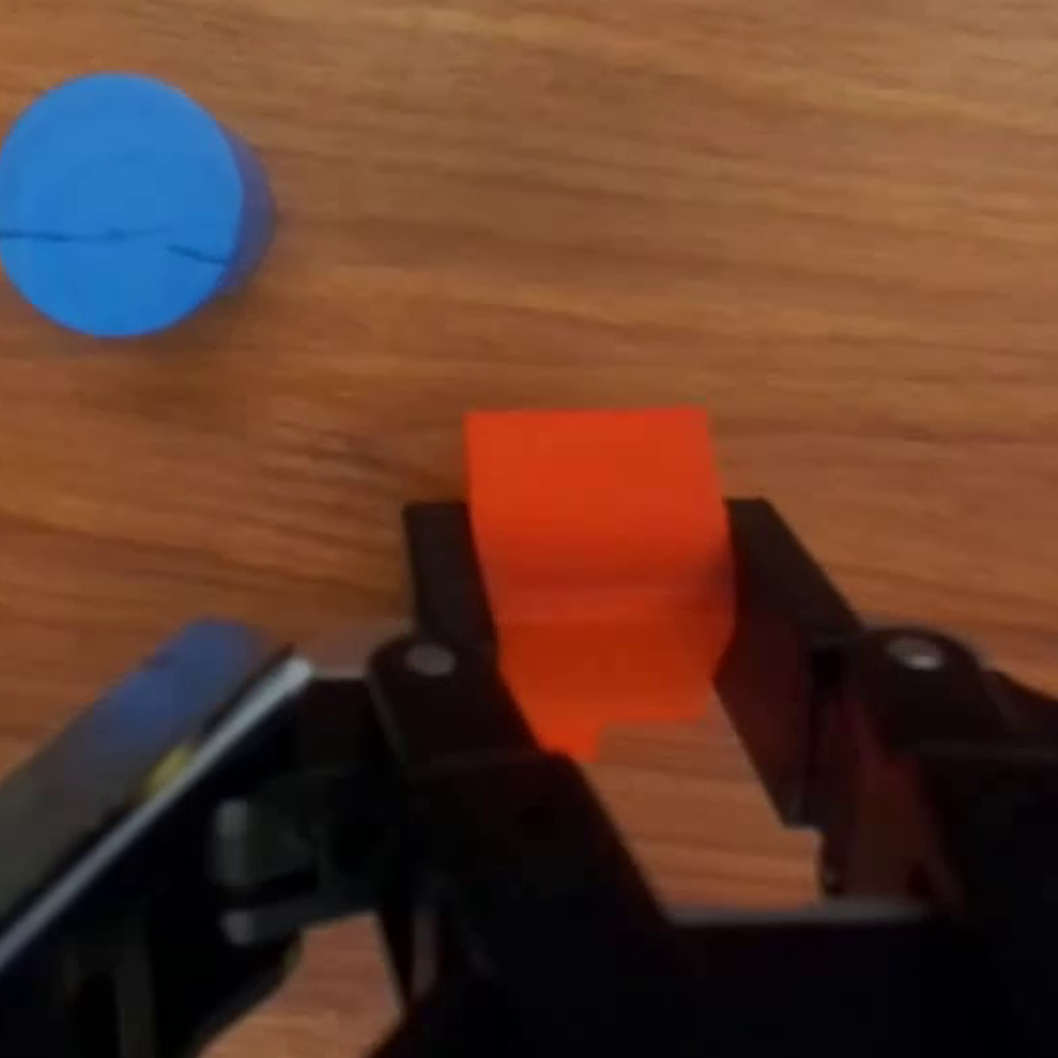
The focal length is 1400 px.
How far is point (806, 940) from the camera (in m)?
0.094
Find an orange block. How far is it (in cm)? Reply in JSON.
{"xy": [594, 483], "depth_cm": 16.6}
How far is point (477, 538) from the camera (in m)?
0.157
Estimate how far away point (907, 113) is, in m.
0.223
